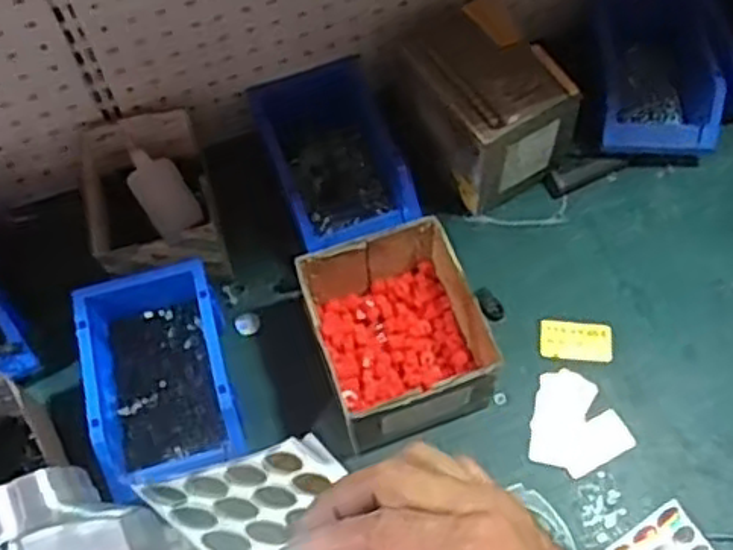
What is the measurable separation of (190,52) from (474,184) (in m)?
0.287

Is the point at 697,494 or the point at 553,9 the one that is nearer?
the point at 697,494

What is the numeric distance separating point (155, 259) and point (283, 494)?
350 millimetres

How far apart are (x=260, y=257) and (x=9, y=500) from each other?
34.8 cm

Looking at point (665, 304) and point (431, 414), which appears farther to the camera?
point (665, 304)

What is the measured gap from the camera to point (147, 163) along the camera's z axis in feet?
2.615

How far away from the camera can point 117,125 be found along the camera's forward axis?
0.800 m

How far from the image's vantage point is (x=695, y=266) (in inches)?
32.42

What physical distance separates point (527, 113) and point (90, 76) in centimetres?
38.6

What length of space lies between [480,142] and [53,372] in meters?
0.457

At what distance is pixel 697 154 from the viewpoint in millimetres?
850

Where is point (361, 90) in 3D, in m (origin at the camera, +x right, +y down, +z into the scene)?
(-0.004, -0.182, 0.846)

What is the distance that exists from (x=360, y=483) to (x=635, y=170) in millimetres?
594

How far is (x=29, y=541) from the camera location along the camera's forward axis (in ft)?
1.728

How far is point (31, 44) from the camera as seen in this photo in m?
0.704

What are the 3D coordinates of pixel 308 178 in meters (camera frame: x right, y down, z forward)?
(-0.057, -0.096, 0.855)

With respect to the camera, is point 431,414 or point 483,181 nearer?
point 431,414

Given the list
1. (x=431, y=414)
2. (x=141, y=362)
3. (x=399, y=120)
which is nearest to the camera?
(x=431, y=414)

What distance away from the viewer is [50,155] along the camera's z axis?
0.823 metres

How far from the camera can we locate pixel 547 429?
0.751m

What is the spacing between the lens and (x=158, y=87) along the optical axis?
78.7 cm

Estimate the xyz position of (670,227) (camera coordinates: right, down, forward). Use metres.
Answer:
(0.301, -0.047, 0.841)

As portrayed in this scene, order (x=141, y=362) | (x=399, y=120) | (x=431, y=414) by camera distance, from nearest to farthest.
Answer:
(x=431, y=414), (x=141, y=362), (x=399, y=120)
